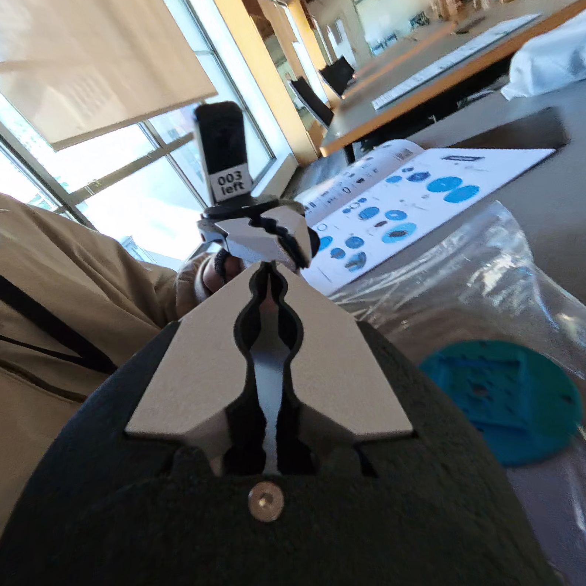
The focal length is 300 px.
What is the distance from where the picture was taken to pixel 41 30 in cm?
169.4

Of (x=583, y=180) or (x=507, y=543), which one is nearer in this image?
(x=507, y=543)

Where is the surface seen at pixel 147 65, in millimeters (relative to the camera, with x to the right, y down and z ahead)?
(-1239, -1919, 2433)

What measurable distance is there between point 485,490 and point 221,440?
0.053 meters

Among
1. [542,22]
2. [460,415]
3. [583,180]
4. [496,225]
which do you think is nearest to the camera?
[460,415]

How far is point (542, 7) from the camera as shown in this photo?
35.82 inches

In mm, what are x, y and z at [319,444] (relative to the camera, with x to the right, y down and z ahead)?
(5, 35, 70)

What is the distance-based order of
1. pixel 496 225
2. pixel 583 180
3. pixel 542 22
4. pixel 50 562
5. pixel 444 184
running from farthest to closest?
pixel 542 22
pixel 444 184
pixel 583 180
pixel 496 225
pixel 50 562

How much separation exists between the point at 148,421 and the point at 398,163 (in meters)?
0.562

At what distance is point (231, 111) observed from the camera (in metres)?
0.248

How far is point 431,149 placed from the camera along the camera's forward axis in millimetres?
499

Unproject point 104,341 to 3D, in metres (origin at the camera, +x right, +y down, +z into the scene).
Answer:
(-0.196, 0.050, 0.291)

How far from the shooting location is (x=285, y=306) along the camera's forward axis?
0.103 m

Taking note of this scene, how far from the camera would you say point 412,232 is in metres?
0.355

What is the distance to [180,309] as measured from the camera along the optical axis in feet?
1.208

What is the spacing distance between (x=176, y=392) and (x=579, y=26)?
0.633 m

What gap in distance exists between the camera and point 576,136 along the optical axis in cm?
33.6

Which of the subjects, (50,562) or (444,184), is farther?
(444,184)

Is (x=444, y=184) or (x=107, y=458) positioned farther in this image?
(x=444, y=184)

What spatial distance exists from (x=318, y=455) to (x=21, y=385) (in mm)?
276

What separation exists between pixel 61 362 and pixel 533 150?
0.535 meters

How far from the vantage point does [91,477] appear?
0.053 metres
